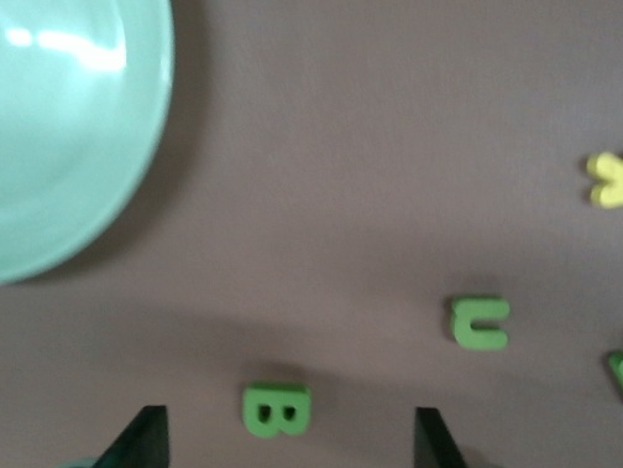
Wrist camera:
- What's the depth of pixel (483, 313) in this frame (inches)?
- I'd estimate 8.3in.
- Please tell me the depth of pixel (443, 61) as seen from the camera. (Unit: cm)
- 20.4cm, roughly.
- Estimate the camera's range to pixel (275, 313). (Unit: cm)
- It's roughly 22.3cm from the lens.
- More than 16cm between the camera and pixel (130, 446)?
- no
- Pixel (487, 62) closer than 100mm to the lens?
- no
